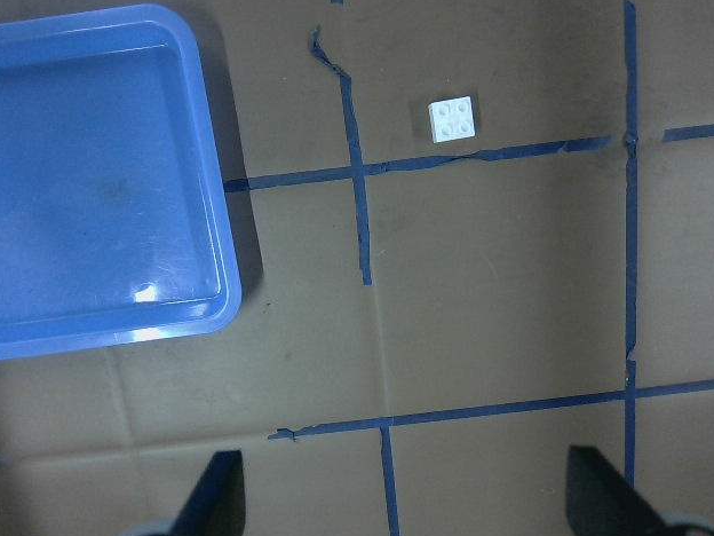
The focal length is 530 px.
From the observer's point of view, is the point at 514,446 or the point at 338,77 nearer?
the point at 338,77

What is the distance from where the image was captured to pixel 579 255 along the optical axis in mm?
478

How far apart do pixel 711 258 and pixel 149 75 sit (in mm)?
519

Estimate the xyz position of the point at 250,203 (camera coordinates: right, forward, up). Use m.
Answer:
(-0.093, 0.466, 0.056)

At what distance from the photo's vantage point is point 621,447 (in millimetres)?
521

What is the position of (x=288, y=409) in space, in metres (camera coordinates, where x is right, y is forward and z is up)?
(-0.065, 0.509, -0.135)

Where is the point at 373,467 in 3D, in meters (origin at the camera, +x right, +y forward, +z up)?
(0.016, 0.524, -0.197)

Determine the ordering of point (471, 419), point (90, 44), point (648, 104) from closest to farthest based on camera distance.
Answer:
point (90, 44)
point (648, 104)
point (471, 419)

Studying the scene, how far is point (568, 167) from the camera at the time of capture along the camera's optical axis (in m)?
0.461

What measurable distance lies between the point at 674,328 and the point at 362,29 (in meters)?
0.391

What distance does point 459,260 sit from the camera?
0.479 m

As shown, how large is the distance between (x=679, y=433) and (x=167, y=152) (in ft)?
1.800

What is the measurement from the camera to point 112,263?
1.563 ft

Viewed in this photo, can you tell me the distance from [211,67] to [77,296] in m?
0.236

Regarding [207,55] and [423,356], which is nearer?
[207,55]

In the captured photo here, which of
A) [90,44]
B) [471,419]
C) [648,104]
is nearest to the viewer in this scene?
[90,44]

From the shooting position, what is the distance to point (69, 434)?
1.687 ft

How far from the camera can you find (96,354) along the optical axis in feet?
1.628

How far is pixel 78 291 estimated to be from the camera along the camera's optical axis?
0.482 m

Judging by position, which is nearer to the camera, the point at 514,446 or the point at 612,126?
the point at 612,126

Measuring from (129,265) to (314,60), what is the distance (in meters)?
0.241

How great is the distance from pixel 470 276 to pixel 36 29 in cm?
40.2

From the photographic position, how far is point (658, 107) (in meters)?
0.451
